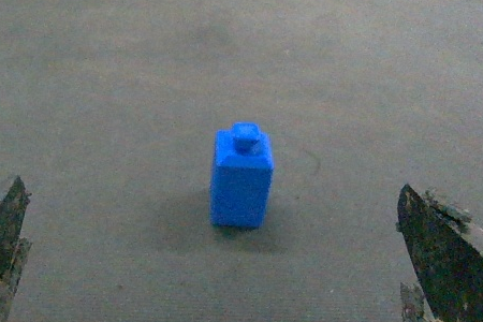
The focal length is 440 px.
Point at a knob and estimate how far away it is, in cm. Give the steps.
Position in the image: (246, 132)
Edge pixels: (246, 122), (246, 152)
Apparent size = 152 - 122 = 30 px
True size ≈ 2.4 cm
Distance from the camera = focal length * true size / apparent size = 440 * 2.4 / 30 = 35.2 cm
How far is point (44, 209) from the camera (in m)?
0.385
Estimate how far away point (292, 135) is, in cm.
49.2
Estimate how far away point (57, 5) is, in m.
0.837
